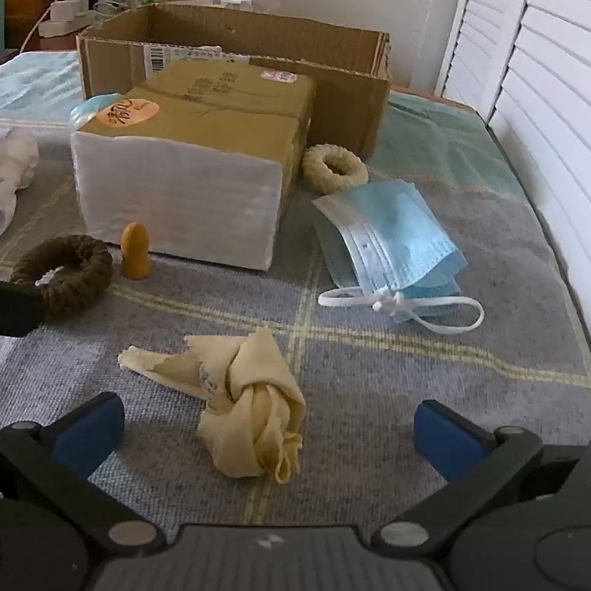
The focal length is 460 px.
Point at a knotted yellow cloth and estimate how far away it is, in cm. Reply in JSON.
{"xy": [253, 415], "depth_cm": 13.2}
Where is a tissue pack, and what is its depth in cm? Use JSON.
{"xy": [194, 155], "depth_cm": 17.8}
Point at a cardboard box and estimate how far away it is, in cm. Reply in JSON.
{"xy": [122, 49], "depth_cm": 28.0}
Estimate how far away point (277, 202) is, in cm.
18.5
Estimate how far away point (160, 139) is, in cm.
17.7
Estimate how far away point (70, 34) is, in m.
0.760
